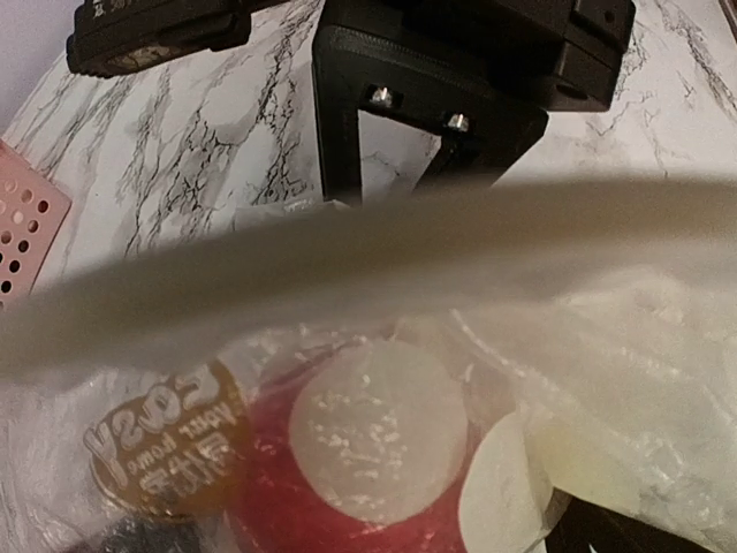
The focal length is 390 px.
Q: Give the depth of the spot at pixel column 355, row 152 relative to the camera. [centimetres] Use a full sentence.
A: The distance between the lens and the spot at pixel column 355, row 152 is 9.8 centimetres.
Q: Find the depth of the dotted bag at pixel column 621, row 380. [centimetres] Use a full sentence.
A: Measured from the camera, the dotted bag at pixel column 621, row 380 is 12.9 centimetres away.
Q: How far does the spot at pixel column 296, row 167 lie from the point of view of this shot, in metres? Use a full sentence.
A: The spot at pixel column 296, row 167 is at a depth of 0.186 metres.
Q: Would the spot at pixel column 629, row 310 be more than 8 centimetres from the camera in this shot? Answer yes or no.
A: Yes.
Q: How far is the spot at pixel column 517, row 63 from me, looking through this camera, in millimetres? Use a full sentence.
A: The distance between the lens and the spot at pixel column 517, row 63 is 77 millimetres.
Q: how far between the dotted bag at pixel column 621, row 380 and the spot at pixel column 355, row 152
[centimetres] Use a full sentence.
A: The 3D distance between the dotted bag at pixel column 621, row 380 and the spot at pixel column 355, row 152 comes to 12.9 centimetres.
